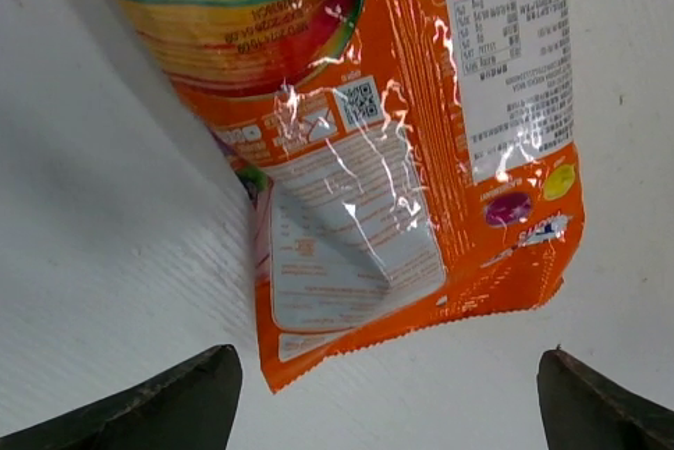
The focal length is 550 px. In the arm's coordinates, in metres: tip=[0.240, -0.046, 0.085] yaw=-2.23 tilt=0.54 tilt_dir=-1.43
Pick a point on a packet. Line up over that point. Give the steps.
Packet: at (383, 99)
Going straight down, the gripper lands at: (354, 310)
Gap right in the picture: about 0.012 m
Gap up in the picture: about 0.063 m
Picture right, in the arm's axes = (cos(yaw), sin(yaw)) = (cos(-2.23), sin(-2.23)) = (-0.612, -0.790)
Picture up, in the arm's axes = (-sin(yaw), cos(yaw)) = (0.790, -0.612)
Move = gap right * picture right + gap up * picture up = 0.012 * (-0.612, -0.790) + 0.063 * (0.790, -0.612) = (0.042, -0.048) m
Target = tip + move = (0.240, -0.046) + (0.042, -0.048) = (0.282, -0.094) m
Length of the move = sqrt(0.042^2 + (-0.048)^2) = 0.064 m
Lined up before moving (within 0.02 m)? 0.064 >= 0.02, so no
